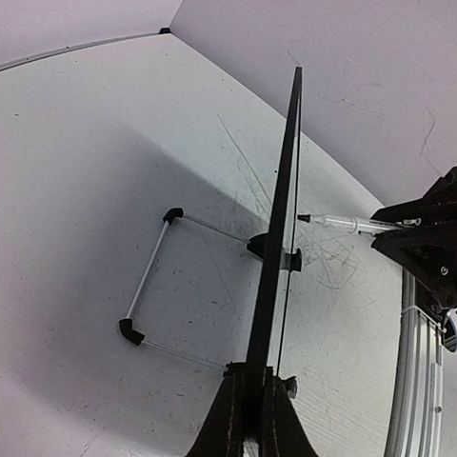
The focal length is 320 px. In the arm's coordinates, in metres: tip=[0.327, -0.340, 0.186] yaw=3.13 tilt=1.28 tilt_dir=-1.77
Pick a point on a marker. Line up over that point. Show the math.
Marker: at (350, 224)
Where the gripper would land: (135, 430)
Gap right in the image: about 0.055 m
Gap up in the image: about 0.092 m
Image right, in the arm's axes = (cos(yaw), sin(yaw)) = (cos(3.13), sin(3.13)) = (-1.000, 0.012)
Image up, in the arm's axes = (-sin(yaw), cos(yaw)) = (-0.012, -1.000)
Move = gap right * image right + gap up * image up = 0.055 * (-1.000, 0.012) + 0.092 * (-0.012, -1.000) = (-0.056, -0.091) m
Target = tip + move = (0.327, -0.340) + (-0.056, -0.091) = (0.271, -0.431) m
Length of the move = sqrt((-0.056)^2 + (-0.091)^2) = 0.107 m
Lined up to begin with (within 0.02 m)? 0.107 >= 0.02, so no
